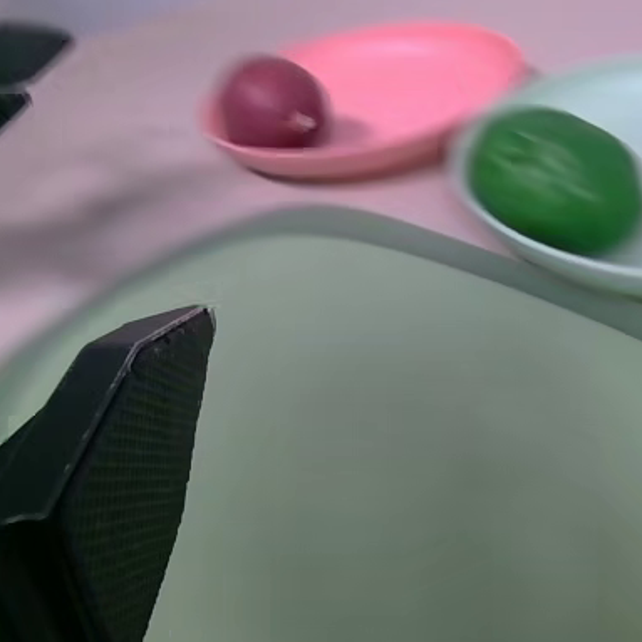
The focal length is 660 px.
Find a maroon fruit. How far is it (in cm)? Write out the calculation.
Location: (274, 104)
Opposite edges: (218, 101), (326, 101)
Span in pixels = 326 − 218 = 108 px
Physical span ≈ 5.8 cm
Distance = focal length × physical span ÷ span in pixels = 660 × 5.8 ÷ 108 = 35.4 cm
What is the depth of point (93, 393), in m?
0.069
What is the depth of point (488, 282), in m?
0.254
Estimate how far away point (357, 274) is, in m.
0.274
